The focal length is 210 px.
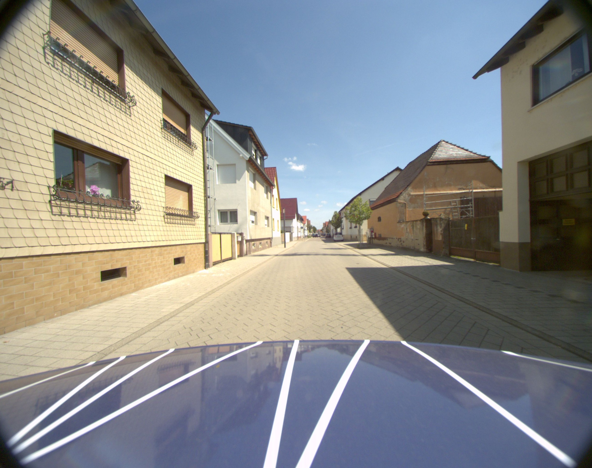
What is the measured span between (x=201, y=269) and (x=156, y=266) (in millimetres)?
2647

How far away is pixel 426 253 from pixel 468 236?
353cm

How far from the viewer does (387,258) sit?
1188 cm

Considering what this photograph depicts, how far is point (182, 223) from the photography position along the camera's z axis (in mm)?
7693

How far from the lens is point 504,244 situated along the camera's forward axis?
24.4ft

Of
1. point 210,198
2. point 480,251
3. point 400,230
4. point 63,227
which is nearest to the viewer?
point 63,227

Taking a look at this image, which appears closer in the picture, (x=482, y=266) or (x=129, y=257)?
(x=129, y=257)

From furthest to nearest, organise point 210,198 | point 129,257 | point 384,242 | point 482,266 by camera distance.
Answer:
point 384,242 → point 210,198 → point 482,266 → point 129,257

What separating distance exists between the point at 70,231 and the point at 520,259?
1227 centimetres

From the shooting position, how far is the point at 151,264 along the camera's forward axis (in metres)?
6.26

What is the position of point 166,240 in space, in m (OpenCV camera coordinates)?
(-4.32, 0.14, 6.85)

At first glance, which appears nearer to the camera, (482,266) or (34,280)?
(34,280)

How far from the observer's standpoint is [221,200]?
14.9m

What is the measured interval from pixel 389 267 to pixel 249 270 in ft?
20.9

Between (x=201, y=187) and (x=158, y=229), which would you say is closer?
(x=158, y=229)

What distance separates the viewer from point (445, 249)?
1114 centimetres

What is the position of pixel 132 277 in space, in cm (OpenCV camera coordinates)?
(-442, 110, 558)

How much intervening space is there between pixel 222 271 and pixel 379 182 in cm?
2836

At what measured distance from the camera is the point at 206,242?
913cm

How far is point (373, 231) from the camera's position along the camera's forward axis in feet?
80.1

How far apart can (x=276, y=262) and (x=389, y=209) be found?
12.6 meters

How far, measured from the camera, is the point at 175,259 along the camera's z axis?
24.1 ft

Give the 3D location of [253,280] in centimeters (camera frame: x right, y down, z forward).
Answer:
(-165, 165, 787)
